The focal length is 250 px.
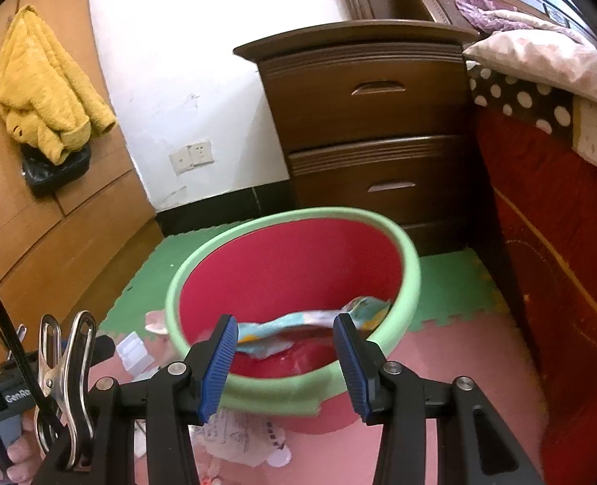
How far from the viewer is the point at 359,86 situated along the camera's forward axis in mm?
376

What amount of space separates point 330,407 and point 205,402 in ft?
0.64

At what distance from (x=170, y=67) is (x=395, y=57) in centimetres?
74.8

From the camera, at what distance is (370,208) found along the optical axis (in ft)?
1.68

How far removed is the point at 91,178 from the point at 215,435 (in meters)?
0.84

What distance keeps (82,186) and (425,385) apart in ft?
3.03

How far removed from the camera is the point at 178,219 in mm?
992

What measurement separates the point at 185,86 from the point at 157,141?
241mm

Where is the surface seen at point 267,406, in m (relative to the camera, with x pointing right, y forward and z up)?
(-0.020, 0.147, -0.113)

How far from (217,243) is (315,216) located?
0.13 m

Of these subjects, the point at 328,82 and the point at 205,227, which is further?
the point at 205,227

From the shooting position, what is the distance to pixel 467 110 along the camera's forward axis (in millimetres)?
368

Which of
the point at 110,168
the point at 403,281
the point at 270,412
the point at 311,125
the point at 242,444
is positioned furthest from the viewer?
the point at 110,168

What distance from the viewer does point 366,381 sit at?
0.07m

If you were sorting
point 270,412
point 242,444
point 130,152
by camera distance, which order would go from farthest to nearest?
point 130,152
point 242,444
point 270,412

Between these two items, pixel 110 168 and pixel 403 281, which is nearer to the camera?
pixel 403 281

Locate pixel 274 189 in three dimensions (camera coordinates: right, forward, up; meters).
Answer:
(-0.087, 0.895, 0.191)

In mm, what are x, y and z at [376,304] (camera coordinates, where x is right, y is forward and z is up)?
(88, 270, -69)

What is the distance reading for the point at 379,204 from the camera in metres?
0.50

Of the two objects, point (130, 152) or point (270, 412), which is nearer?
point (270, 412)

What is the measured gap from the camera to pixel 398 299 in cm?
17.2

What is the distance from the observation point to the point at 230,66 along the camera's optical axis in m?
0.66

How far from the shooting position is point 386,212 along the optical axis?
51.3cm
